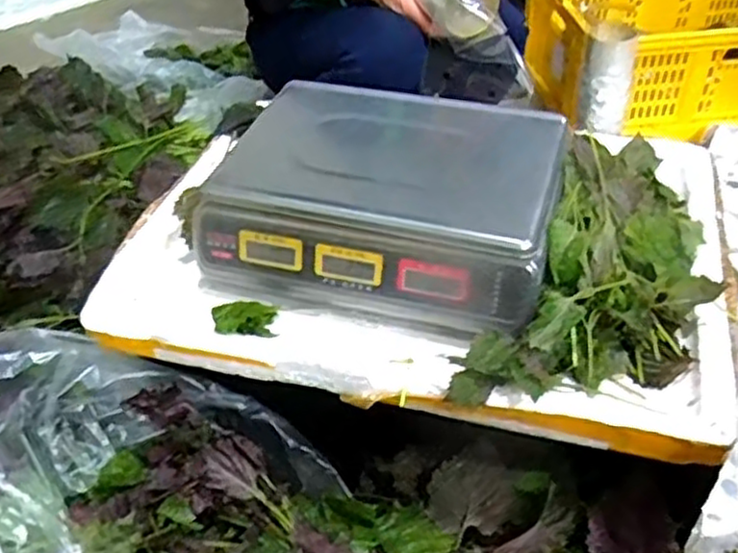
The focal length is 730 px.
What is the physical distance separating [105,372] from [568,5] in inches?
43.41

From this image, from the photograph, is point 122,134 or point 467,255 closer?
point 467,255

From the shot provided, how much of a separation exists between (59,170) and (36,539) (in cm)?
60.5

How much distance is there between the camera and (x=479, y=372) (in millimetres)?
599

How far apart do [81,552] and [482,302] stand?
40.3 cm

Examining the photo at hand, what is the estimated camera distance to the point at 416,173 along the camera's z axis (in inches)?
28.31

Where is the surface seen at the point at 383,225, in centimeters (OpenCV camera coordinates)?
(1.3, -4.6, 65.6)

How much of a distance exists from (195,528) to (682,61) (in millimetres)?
1156

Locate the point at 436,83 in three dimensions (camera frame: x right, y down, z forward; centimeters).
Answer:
(8.5, -24.3, 91.4)

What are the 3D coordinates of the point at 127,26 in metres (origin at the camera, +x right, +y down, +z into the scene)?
(-0.596, -0.618, 1.804)

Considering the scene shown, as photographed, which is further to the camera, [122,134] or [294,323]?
[122,134]

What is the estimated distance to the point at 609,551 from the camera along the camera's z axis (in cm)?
64.1

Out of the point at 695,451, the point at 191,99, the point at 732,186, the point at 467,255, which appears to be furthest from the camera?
the point at 191,99

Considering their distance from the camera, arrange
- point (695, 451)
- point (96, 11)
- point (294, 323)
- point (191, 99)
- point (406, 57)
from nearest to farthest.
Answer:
point (695, 451) → point (294, 323) → point (406, 57) → point (191, 99) → point (96, 11)

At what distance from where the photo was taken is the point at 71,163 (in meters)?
1.084

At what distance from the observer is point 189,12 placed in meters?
2.032

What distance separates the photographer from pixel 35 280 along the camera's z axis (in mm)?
972

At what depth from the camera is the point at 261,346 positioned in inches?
25.82

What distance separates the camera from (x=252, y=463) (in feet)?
2.266

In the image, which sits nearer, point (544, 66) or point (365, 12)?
point (365, 12)

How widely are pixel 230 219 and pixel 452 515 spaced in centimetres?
35.1

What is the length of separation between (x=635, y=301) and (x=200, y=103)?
104.9cm

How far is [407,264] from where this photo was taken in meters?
0.655
